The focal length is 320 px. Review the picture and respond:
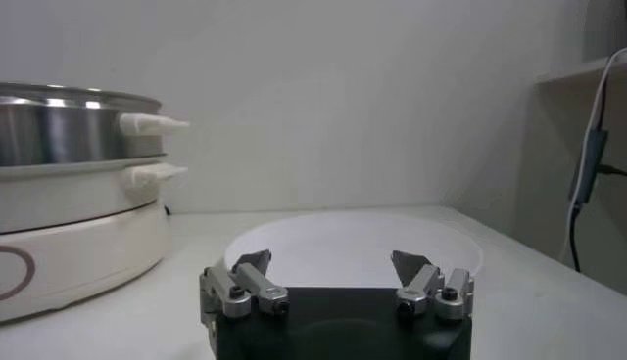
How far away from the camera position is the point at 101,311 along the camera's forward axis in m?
0.33

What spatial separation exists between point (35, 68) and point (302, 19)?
0.58 metres

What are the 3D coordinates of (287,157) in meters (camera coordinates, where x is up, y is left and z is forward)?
(0.052, 0.066, 0.718)

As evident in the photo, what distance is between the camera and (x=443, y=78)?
69.8 cm

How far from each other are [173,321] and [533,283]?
38.6cm

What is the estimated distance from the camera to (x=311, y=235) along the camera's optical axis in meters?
0.53

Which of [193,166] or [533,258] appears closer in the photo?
[533,258]

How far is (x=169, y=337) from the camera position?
28.4 cm

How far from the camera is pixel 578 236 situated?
0.72 metres

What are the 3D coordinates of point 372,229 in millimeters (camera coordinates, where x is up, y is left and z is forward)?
(-82, -96, 552)

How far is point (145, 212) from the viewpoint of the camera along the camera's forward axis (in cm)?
39.3

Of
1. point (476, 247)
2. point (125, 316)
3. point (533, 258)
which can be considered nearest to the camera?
point (125, 316)

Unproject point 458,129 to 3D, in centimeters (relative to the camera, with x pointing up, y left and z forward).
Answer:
(11.7, -31.9, 71.8)

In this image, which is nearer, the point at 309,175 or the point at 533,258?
the point at 533,258

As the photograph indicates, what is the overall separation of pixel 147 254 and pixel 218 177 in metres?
0.34

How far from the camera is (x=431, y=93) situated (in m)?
0.70

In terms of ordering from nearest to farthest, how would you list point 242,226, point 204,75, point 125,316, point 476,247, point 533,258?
1. point 125,316
2. point 476,247
3. point 533,258
4. point 242,226
5. point 204,75

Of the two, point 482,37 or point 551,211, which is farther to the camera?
point 551,211

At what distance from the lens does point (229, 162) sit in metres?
0.72

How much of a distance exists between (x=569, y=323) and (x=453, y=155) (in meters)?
0.49

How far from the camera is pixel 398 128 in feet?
2.34

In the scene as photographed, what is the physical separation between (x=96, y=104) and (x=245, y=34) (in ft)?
1.39

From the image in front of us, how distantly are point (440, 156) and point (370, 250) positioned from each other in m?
0.37
